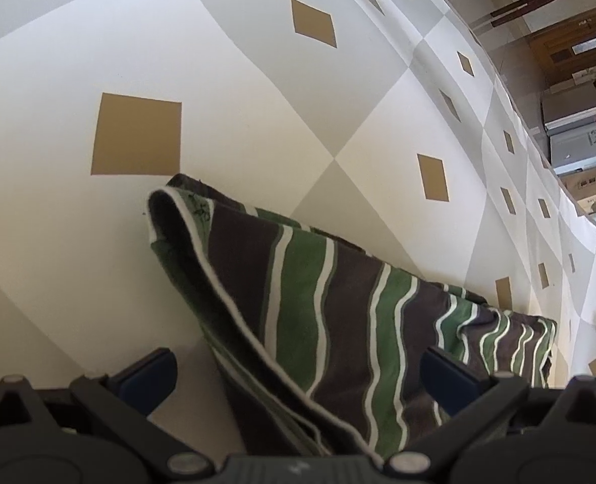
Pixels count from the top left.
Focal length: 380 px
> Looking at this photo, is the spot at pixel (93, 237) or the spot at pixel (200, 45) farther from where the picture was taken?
The spot at pixel (200, 45).
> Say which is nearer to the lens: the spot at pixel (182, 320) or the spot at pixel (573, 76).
The spot at pixel (182, 320).
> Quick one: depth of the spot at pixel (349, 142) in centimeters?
26.1 centimeters.
